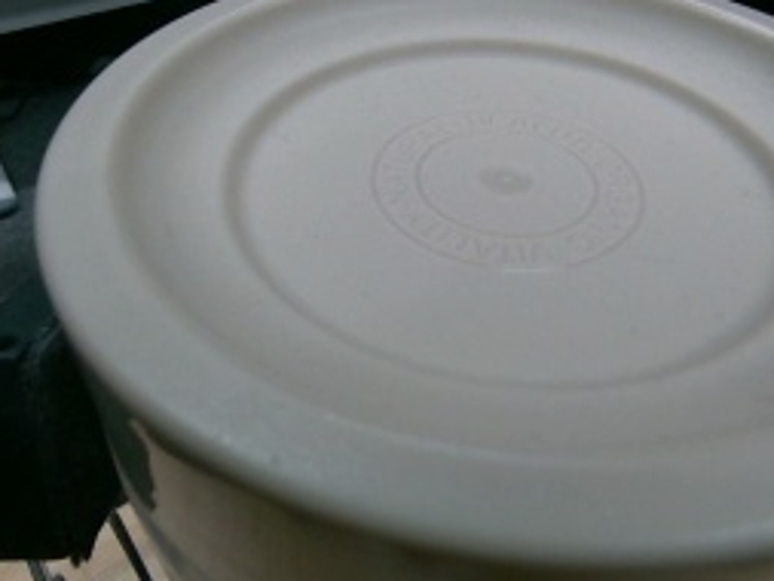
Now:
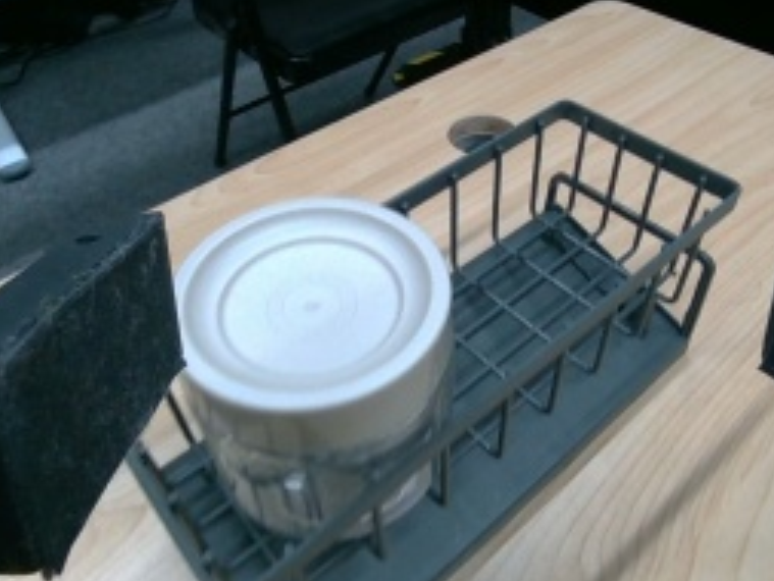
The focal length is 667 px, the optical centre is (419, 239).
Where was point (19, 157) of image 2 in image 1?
[7, 194]
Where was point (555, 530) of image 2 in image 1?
out of view
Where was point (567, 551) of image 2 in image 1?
out of view
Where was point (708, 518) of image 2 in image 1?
out of view
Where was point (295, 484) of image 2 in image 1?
out of view
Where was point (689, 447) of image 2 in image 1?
out of view
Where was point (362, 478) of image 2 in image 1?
out of view
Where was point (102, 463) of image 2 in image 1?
on the gripper
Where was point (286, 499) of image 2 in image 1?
out of view
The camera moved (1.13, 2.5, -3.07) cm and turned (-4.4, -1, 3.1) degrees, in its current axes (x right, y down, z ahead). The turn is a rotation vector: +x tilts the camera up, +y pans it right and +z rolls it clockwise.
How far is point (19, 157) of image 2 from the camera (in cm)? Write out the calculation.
Same point in image 1: (7, 194)
Lens distortion: small
Corrected for the turn = (7, 194) rotated by (4.4, 1, -3.1) degrees = (17, 165)
Shift in y = 165 - 157 = 8 px, too small to triangulate
Estimated depth ≈ 148.6 cm
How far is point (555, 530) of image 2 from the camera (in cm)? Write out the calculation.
Same point in image 1: out of view, so can't triangulate
Estimated depth ≈ 26.5 cm
